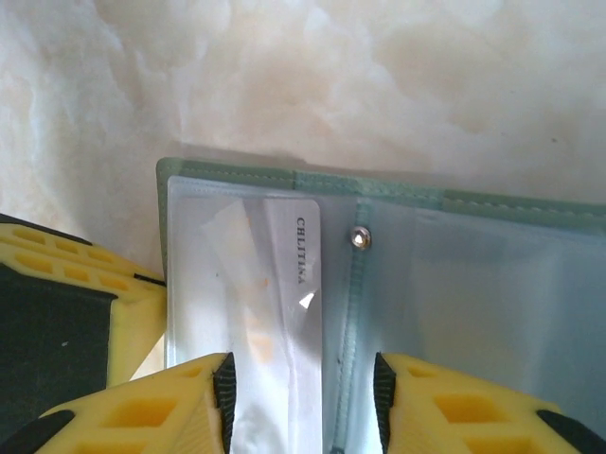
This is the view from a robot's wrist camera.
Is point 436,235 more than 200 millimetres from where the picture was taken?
no
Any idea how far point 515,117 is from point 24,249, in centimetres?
approx. 13.9 centimetres
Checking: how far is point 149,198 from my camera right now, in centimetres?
approx. 15.1 centimetres
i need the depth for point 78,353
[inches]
approx. 4.2 inches
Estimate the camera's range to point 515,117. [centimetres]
approx. 8.2 centimetres
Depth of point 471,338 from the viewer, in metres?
approx. 0.093 metres
